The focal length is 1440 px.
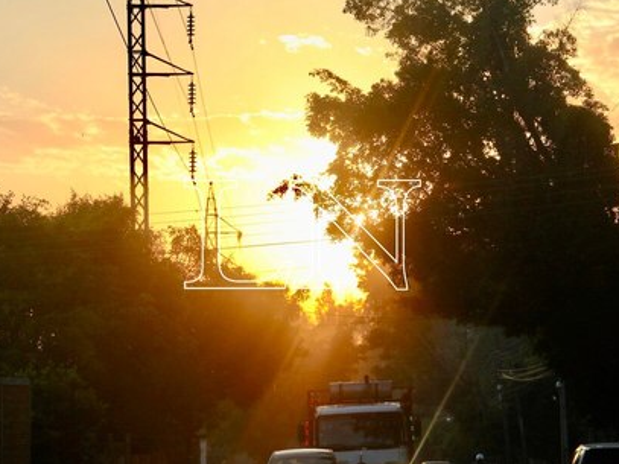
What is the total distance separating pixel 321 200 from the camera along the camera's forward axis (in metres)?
56.2

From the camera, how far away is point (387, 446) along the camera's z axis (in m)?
39.8

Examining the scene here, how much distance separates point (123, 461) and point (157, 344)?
492 cm

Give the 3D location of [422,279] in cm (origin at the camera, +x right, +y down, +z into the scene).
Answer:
(408, 171, 5227)

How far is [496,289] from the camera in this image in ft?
162

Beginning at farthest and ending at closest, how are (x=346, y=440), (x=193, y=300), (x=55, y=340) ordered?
(x=193, y=300), (x=55, y=340), (x=346, y=440)

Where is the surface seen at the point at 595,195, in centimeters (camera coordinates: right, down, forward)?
(1016, -130, 5121)

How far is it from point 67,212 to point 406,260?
13.5m

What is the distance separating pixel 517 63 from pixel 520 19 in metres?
1.93

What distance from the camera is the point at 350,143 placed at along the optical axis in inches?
2157

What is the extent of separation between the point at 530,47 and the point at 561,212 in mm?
7041

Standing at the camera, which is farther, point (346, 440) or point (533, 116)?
point (533, 116)

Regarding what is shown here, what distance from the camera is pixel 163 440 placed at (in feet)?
187

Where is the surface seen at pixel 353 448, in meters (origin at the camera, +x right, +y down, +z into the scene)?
(1.22, 5.98, 39.87)

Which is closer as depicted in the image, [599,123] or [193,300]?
[599,123]

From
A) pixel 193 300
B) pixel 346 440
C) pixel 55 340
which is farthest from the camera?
pixel 193 300

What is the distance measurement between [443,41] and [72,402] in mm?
22343

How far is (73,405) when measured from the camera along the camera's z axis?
39585 millimetres

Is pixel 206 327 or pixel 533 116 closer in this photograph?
pixel 533 116

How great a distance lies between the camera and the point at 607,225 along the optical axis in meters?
50.6

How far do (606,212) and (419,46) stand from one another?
31.6 ft

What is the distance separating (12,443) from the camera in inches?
1338

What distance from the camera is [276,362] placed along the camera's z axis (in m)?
73.4
